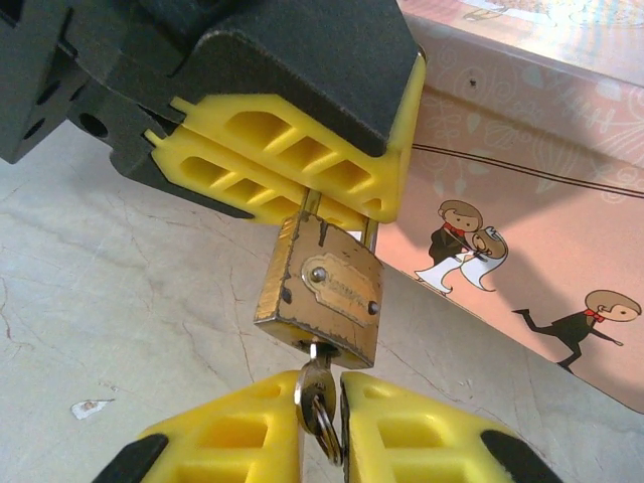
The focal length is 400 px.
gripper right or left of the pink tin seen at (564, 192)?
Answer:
Left.
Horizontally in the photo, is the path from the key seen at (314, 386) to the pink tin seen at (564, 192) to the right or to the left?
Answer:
Right.
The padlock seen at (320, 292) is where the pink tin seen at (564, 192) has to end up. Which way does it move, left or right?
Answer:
Left.
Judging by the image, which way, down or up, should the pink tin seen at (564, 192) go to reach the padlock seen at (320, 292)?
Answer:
Down.
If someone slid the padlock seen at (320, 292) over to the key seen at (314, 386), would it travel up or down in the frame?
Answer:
Down.
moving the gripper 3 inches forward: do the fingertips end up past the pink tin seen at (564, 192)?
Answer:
Yes.
